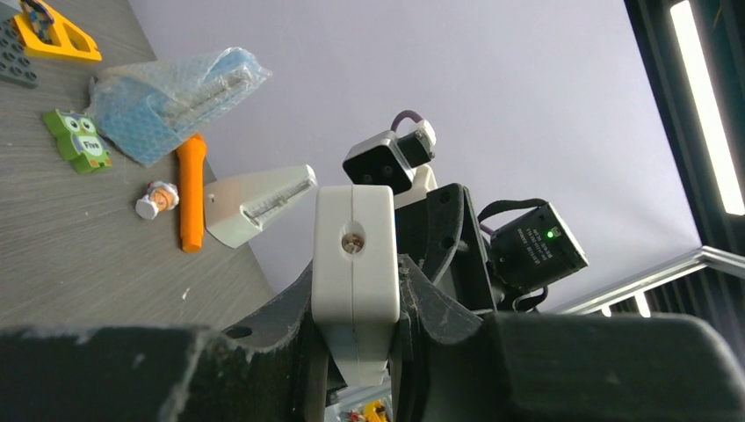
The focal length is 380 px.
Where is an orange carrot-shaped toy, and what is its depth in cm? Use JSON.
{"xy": [188, 202], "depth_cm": 58.1}
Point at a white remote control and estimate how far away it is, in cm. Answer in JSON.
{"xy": [353, 255], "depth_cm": 9.2}
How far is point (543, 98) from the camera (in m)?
0.810
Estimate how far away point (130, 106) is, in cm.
48.1
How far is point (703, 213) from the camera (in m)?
2.219
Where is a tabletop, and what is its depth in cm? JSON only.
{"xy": [79, 247], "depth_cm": 38.5}
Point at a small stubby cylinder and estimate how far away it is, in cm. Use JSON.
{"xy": [156, 199], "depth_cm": 50.2}
